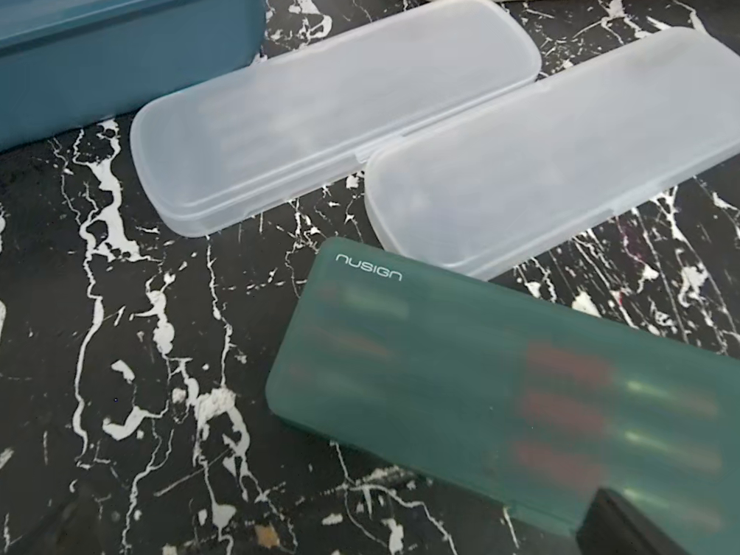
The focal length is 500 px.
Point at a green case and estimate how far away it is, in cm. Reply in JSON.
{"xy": [536, 404], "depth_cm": 17.3}
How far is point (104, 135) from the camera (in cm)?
26.4
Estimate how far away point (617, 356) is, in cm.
18.0
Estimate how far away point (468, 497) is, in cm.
17.8
